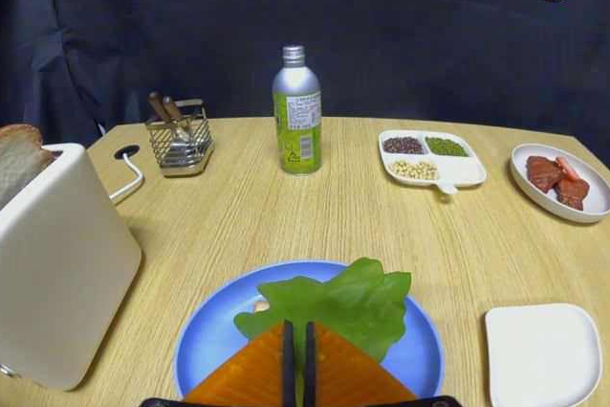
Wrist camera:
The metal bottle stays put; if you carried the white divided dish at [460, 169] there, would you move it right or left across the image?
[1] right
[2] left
[2] left
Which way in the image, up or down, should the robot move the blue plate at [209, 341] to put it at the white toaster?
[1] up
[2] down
[1] up
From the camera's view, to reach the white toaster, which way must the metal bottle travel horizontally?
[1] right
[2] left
[2] left
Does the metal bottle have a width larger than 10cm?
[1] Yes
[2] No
[2] No
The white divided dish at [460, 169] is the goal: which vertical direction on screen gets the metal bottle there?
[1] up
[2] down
[2] down
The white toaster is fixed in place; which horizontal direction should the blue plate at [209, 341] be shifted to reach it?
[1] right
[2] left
[2] left
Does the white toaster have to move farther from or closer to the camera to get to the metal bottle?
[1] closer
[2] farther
[2] farther
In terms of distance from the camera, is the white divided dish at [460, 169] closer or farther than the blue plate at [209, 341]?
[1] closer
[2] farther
[2] farther
